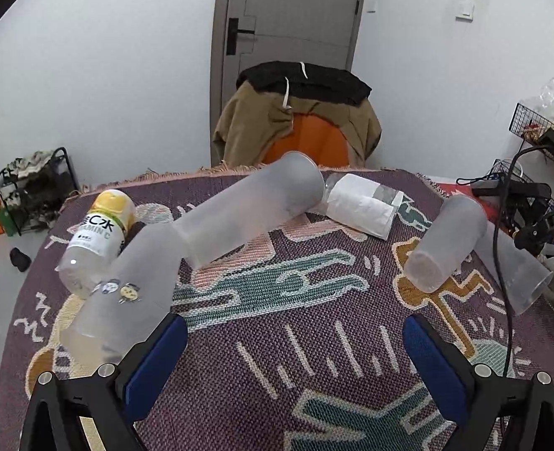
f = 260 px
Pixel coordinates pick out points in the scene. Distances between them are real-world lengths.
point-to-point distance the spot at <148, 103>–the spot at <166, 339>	63 inches
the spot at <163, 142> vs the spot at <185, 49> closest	The spot at <185, 49>
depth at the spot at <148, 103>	50 inches
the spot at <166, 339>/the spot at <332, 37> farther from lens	The spot at <332, 37>
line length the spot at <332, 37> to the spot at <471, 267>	62 inches
